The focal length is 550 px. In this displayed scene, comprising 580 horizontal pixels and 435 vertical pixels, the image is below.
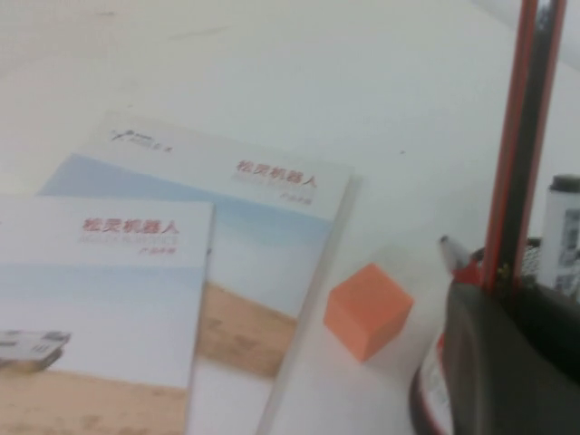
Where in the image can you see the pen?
(524, 135)

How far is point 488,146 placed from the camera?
0.482 meters

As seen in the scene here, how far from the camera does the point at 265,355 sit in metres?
0.341

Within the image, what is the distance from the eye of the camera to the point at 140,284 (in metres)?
0.374

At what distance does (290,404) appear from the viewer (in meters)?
0.321

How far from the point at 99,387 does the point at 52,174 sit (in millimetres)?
196

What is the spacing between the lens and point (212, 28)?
1.987 feet

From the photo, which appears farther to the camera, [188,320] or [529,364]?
[188,320]

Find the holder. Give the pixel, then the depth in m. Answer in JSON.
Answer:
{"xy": [430, 390], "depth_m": 0.290}

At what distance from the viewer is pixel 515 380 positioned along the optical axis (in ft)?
0.252

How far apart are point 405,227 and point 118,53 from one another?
1.151 feet

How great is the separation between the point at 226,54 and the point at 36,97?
188 mm

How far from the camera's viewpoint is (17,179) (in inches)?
17.22

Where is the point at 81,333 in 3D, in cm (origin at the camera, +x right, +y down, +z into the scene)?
(-12.7, 6.9, 34.8)

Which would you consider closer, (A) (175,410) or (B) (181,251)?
(A) (175,410)

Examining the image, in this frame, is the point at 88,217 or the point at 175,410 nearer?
the point at 175,410

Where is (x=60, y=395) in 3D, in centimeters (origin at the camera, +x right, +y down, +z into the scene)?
(-12.9, 10.0, 32.1)

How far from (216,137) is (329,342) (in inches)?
8.64

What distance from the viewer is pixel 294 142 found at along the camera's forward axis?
0.478m
